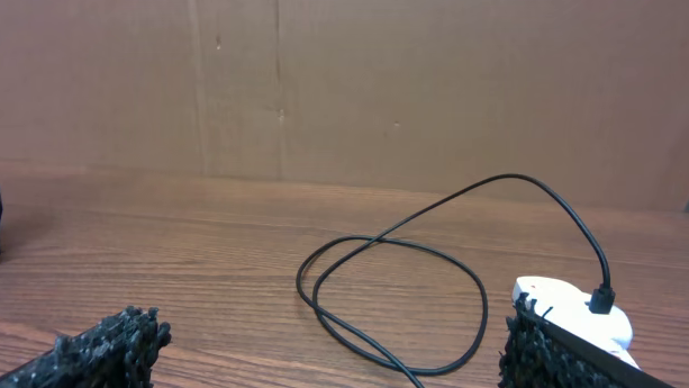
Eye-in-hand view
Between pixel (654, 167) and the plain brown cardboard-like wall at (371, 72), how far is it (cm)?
46.6
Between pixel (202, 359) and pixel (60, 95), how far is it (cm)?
60.6
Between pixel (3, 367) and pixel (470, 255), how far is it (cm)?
47.1
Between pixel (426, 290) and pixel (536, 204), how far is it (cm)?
32.0
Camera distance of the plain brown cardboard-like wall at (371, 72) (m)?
0.569
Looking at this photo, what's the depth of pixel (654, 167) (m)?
0.577
